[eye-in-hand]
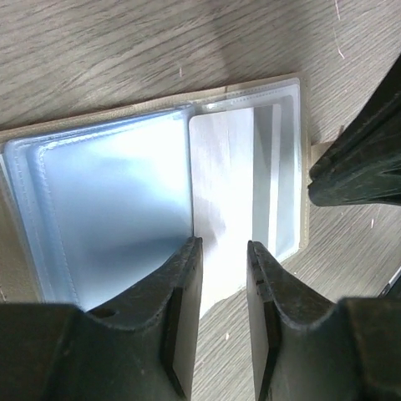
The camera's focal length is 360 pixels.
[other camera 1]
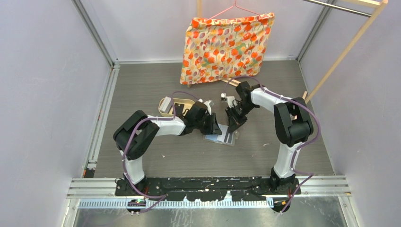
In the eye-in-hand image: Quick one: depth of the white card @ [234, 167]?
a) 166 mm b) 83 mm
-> a
